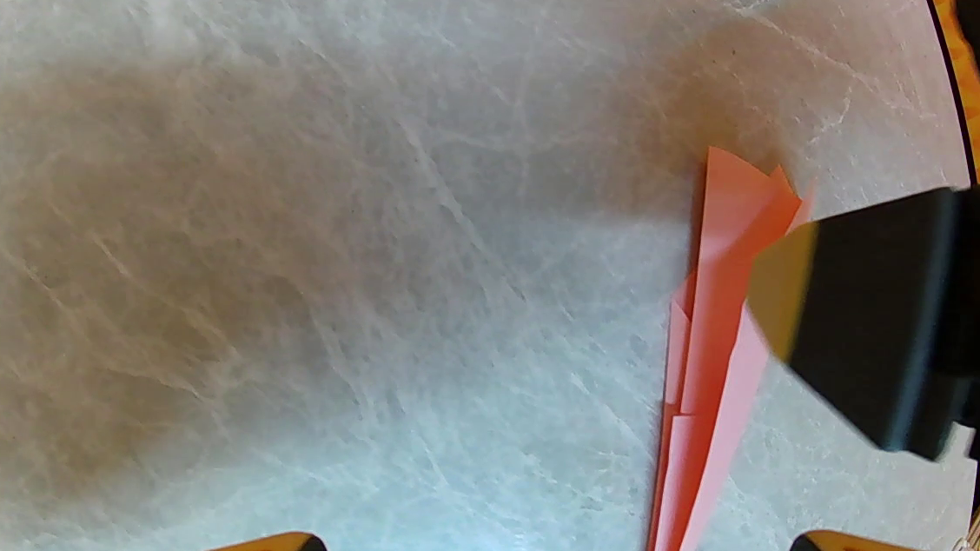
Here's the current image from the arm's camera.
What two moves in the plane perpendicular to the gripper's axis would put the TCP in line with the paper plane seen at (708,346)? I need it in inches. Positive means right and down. [2.9, 1.5]
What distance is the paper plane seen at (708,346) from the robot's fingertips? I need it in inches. 5.5
